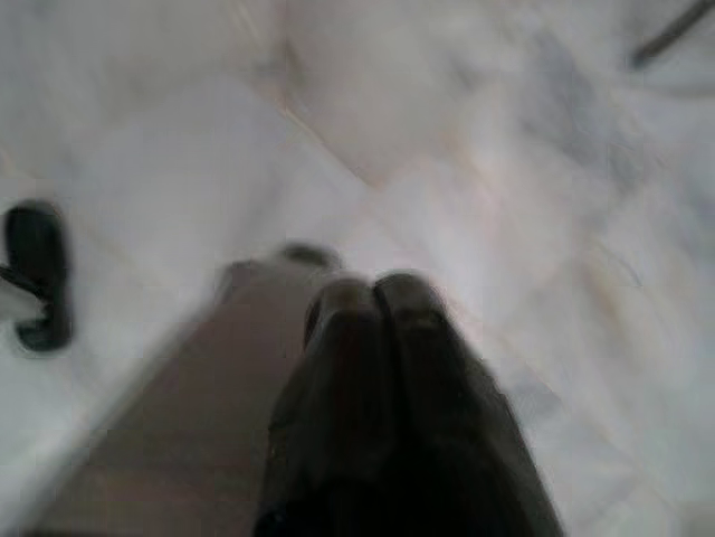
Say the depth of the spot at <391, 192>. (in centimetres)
It's 59.7cm away.

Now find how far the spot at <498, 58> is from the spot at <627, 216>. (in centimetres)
~28.6cm

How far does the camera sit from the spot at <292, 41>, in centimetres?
57.3cm from the camera.

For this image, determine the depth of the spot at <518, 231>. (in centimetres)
Roughly 61.8cm from the viewpoint.

